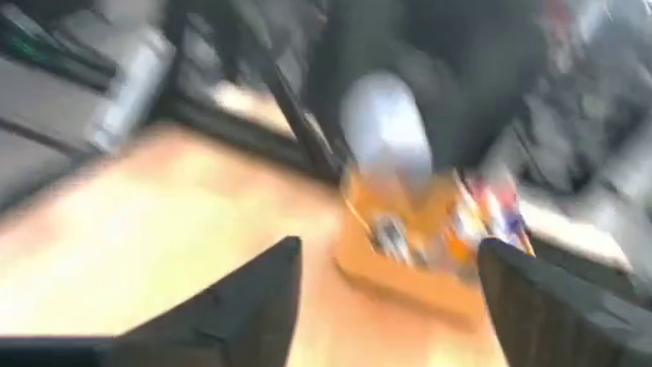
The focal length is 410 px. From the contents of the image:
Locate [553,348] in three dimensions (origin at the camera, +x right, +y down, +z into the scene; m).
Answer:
(0.041, 0.030, 0.069)

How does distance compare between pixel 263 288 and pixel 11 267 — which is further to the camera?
pixel 11 267

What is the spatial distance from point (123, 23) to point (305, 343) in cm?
366.9

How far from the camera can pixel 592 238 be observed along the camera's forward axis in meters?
0.655

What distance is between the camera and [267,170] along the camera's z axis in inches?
21.55

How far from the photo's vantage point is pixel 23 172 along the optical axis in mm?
410

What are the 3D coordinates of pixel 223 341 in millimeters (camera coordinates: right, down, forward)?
(-15, 23, 61)

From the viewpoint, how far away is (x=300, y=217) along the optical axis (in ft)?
1.580

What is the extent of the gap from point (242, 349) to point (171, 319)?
1.2 centimetres

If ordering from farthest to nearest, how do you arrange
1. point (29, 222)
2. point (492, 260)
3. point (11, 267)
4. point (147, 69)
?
1. point (147, 69)
2. point (29, 222)
3. point (11, 267)
4. point (492, 260)

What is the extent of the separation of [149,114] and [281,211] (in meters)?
0.224

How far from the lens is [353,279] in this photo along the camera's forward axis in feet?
1.348

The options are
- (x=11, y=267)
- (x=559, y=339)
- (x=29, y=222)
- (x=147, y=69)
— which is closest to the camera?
(x=559, y=339)

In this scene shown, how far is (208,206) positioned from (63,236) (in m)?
0.134

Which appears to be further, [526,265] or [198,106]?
[198,106]

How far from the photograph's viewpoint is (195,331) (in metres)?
0.062

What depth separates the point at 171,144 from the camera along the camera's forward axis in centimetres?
53.4

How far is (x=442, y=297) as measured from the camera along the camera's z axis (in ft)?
1.263

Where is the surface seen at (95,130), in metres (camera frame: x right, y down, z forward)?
(-0.275, -0.063, 0.507)

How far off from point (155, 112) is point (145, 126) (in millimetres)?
24

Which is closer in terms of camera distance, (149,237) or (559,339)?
(559,339)

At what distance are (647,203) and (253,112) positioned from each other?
4.476 meters

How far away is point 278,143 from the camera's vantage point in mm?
581
